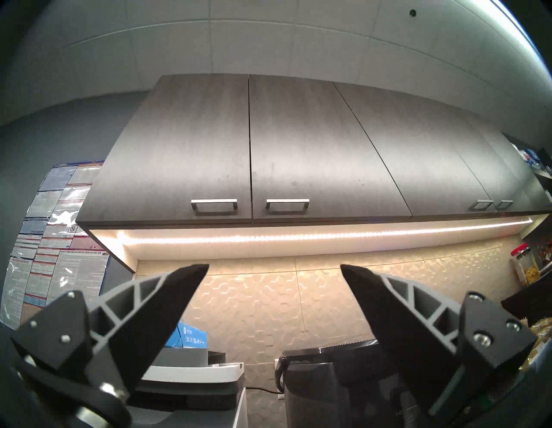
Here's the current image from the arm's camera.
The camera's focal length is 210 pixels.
how much farther is the surface at column 414, row 29 compared to the surface at column 262, row 411 approximately 82.3 cm
Where along the depth axis is the surface at column 359, row 225, counting from the camera? approximately 58.3 cm
Which of these is closer to the viewer: the surface at column 188, row 188 or the surface at column 374, row 68? the surface at column 188, row 188
what is distance of the surface at column 236, row 76 to the camera approximately 99.7 cm
What's the distance to the surface at column 277, row 403 from the camera position? approximately 54.7 cm
